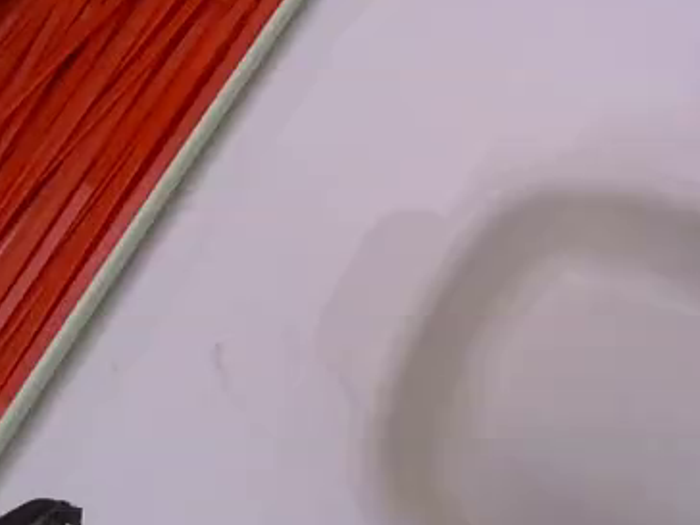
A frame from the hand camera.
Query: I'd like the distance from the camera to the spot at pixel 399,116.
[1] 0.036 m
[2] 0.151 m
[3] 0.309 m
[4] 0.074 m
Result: [3]
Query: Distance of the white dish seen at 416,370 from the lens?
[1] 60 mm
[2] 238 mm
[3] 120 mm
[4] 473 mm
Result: [2]
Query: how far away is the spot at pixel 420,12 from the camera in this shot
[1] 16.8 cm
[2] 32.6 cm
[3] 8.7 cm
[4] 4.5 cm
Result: [2]
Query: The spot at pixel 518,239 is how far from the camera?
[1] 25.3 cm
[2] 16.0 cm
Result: [1]
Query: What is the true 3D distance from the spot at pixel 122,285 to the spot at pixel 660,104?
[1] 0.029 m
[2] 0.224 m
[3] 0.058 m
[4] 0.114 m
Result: [2]
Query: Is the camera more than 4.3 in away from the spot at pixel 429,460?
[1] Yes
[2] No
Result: [1]
